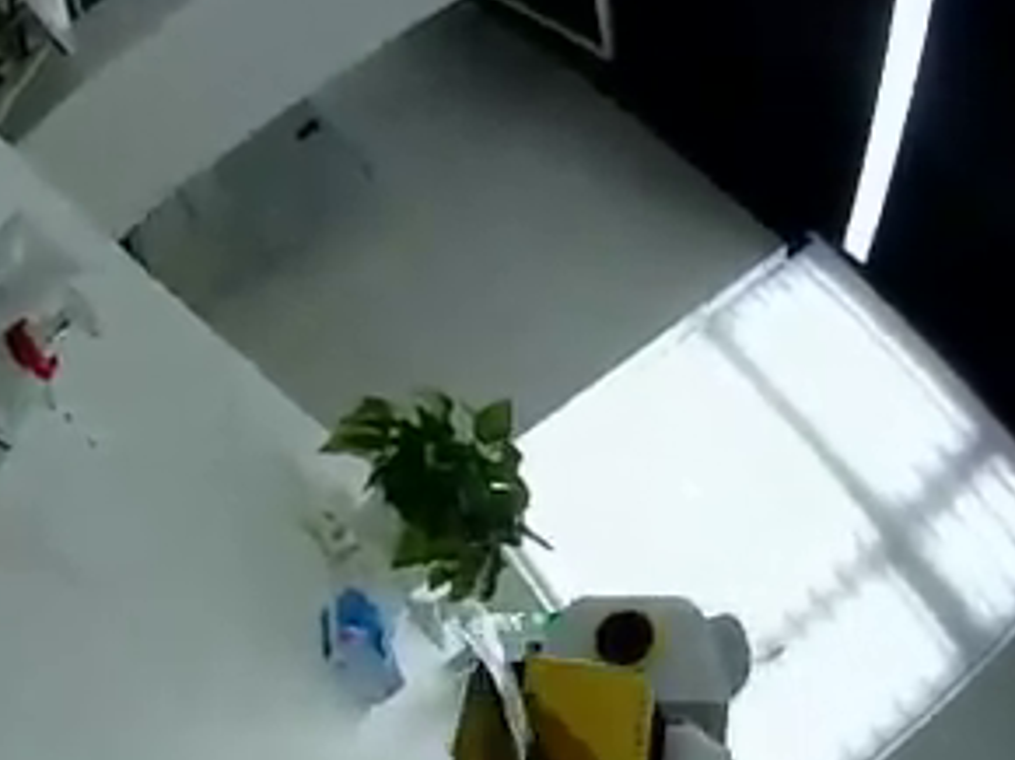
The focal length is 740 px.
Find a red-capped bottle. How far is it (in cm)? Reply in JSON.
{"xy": [22, 376], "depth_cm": 36.9}
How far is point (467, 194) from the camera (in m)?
3.093
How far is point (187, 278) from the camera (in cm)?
318.4
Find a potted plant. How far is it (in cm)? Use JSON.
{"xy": [442, 481], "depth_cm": 114.2}
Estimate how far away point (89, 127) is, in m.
2.216
